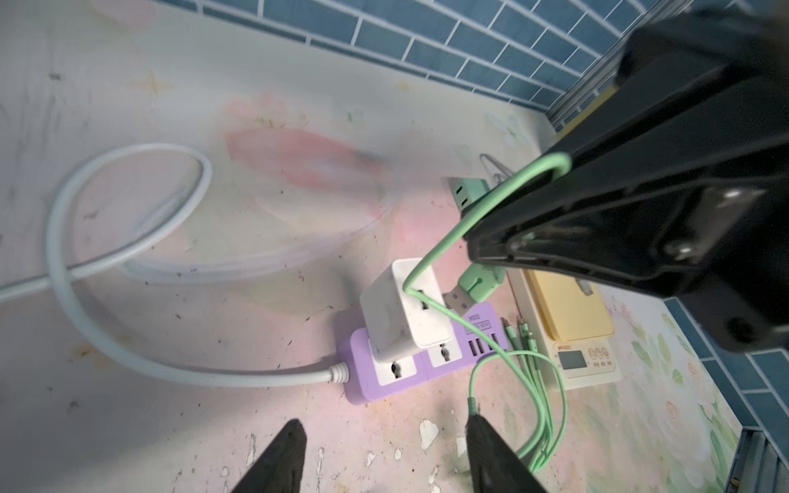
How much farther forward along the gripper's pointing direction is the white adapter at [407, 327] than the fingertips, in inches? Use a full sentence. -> The axial distance from the jaws to the white adapter at [407, 327] is 2.6in.
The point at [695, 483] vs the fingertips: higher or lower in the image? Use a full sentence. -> The point at [695, 483] is lower in the image.
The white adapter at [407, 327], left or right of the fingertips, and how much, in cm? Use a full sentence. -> Measured left/right from the fingertips, the white adapter at [407, 327] sits 1.2cm right.
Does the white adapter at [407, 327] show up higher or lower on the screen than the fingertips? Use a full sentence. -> The white adapter at [407, 327] is higher in the picture.
